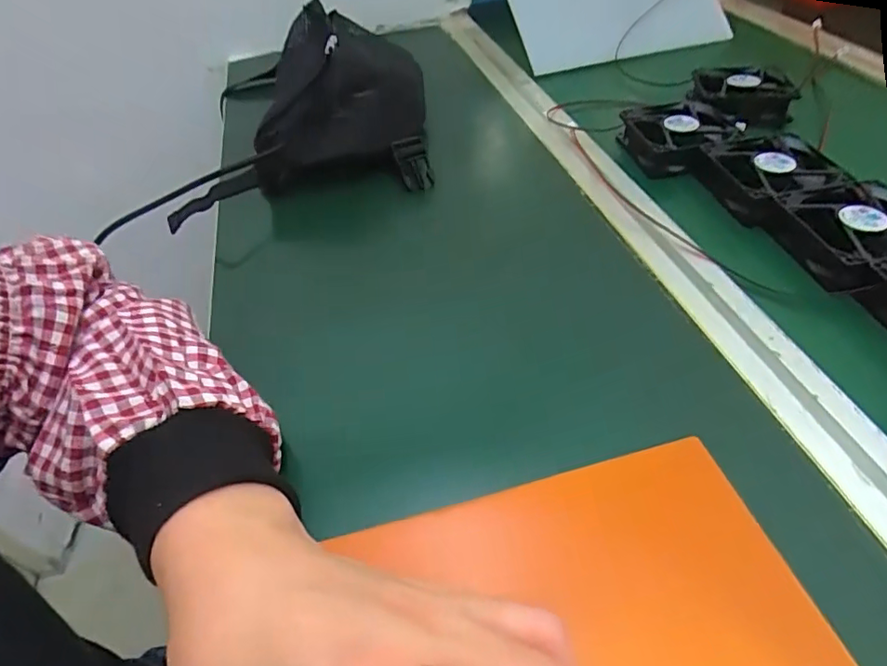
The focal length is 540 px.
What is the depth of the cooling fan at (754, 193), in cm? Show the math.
Endpoints: (691, 169), (850, 176)
Physical size ~ 12.1 cm
Size in pixels = sqrt((850 - 691)**2 + (176 - 169)**2) = 159 px
Depth = focal length * physical size / size in pixels = 540 * 12.1 / 159 = 41.1 cm
